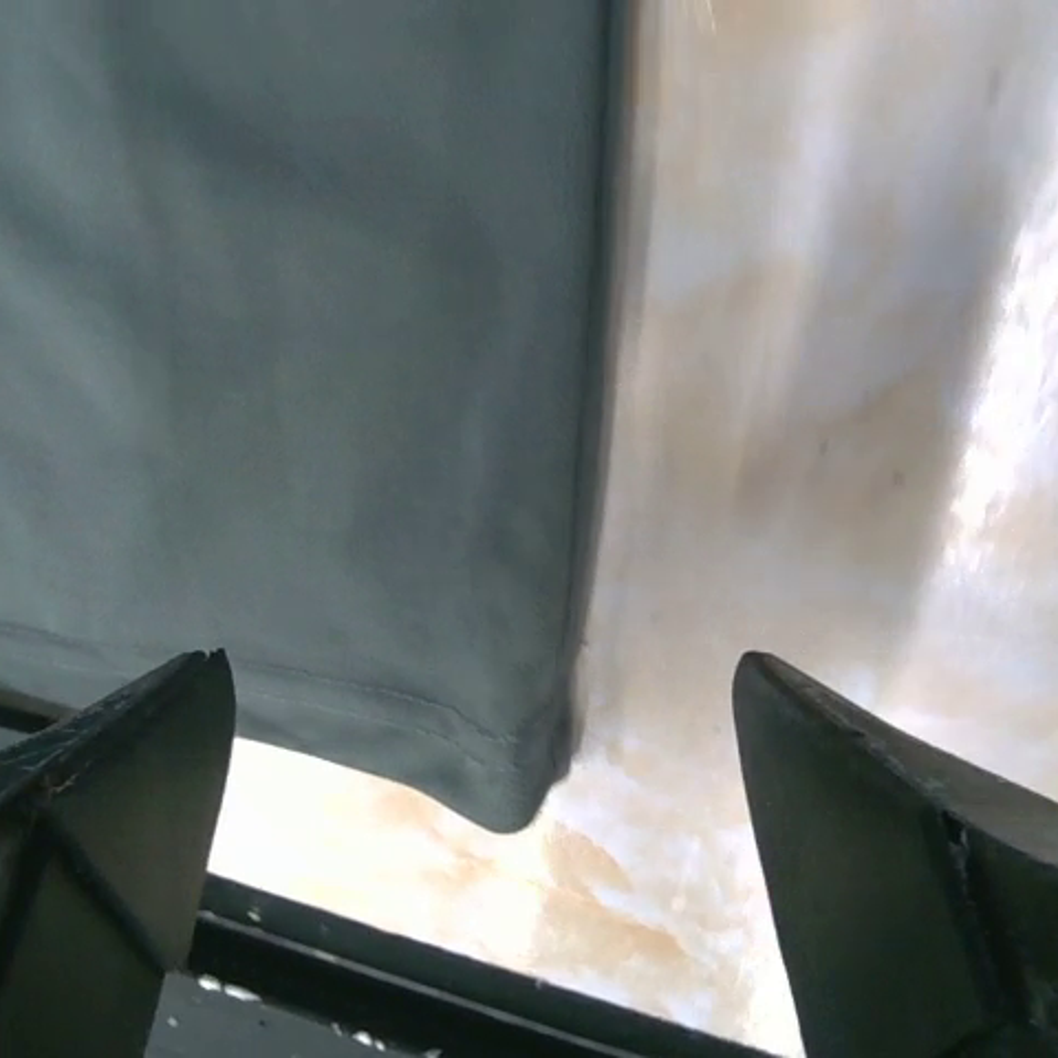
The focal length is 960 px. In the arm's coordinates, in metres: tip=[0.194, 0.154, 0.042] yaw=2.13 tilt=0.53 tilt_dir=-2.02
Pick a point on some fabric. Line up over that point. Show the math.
Fabric: at (82, 292)
Going straight down, the gripper lands at: (525, 584)
Error right in the image ≈ -0.085 m
Error up in the image ≈ 0.049 m
Image right, in the arm's axes = (cos(yaw), sin(yaw)) = (cos(2.13), sin(2.13)) = (-0.531, 0.848)
Image up, in the arm's axes = (-sin(yaw), cos(yaw)) = (-0.848, -0.531)
Move = error right × image right + error up × image up = -0.085 × (-0.531, 0.848) + 0.049 × (-0.848, -0.531) = (0.004, -0.098) m
Target = tip + move = (0.194, 0.154) + (0.004, -0.098) = (0.198, 0.056) m
Length of the move = √(0.004² + (-0.098)²) = 0.098 m
Lined up already (within 0.02 m)? 0.098 ≥ 0.02, so no
